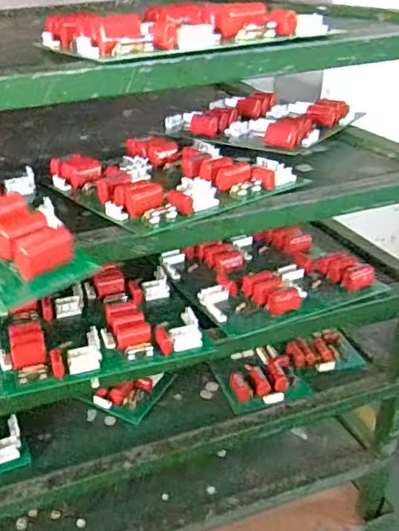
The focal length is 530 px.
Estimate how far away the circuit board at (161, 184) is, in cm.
46.9
